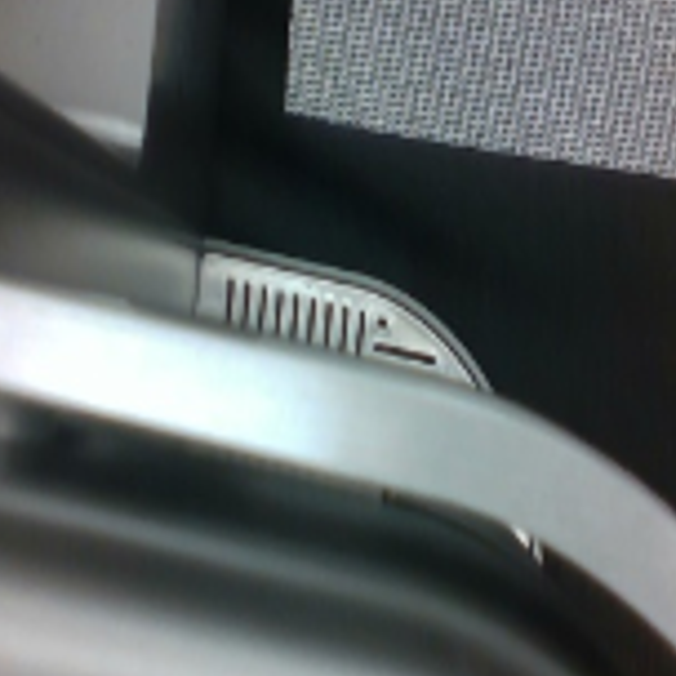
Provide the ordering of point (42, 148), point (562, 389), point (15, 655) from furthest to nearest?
point (562, 389)
point (42, 148)
point (15, 655)

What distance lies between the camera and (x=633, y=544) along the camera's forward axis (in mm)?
103

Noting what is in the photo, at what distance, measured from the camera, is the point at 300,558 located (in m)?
0.096

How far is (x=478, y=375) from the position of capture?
37.4 cm

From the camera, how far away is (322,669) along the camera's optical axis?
88 millimetres

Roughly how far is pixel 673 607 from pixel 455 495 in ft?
0.070

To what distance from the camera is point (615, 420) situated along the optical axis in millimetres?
395

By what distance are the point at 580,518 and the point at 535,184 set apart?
0.300 m

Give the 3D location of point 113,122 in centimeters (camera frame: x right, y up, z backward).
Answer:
(-5.4, 3.4, -26.1)

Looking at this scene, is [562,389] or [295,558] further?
[562,389]

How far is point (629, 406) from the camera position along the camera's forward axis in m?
0.395

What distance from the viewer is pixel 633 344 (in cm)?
39.5

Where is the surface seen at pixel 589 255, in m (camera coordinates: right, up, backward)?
(0.090, 0.020, -0.395)

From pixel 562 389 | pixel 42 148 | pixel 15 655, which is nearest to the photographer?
pixel 15 655

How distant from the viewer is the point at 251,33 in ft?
1.294

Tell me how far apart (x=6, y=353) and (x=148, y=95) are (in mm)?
163

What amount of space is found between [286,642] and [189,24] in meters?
0.236

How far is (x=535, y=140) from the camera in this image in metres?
0.395

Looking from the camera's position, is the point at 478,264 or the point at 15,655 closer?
the point at 15,655

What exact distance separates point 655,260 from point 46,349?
0.323m

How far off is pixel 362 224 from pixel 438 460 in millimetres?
294

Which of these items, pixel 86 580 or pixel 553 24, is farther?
pixel 553 24

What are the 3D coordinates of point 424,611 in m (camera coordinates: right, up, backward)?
(0.007, -0.016, -0.093)
